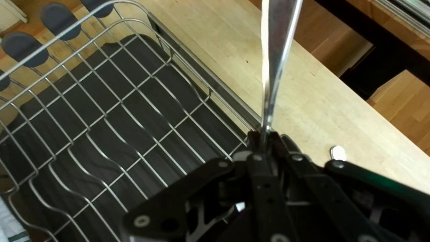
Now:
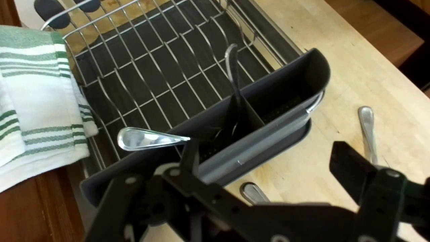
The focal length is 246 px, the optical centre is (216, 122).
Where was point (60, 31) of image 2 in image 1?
out of view
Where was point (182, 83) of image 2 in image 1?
[137, 162]
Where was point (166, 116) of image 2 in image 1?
[124, 208]
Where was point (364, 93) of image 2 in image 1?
[333, 130]
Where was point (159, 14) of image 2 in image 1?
[91, 74]
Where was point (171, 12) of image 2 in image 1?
[105, 68]
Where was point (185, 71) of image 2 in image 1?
[137, 145]
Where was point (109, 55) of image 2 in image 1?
[39, 139]
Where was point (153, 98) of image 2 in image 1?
[106, 188]
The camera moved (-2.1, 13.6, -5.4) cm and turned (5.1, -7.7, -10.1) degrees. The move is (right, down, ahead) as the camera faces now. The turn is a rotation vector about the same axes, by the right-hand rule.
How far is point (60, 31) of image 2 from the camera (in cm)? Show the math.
In image 1: out of view, so can't triangulate
Estimated depth ≈ 44.1 cm
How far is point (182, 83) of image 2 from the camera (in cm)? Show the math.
In image 1: (137, 162)
Lens distortion: small
Corrected for the turn = (137, 162) rotated by (-5.1, 7.7, 10.1) degrees = (164, 172)
Parallax in y = 172 - 83 = 89 px
Pixels from centre = 172 - 122 = 50 px
Depth = (focal length × move down - pixels from centre × move ahead) / parallax = (246 × 13.6 - 50 × (-5.4)) / 89 = (3345.6 - (-270)) / 89 = 3615.6 / 89 = 40.6 cm
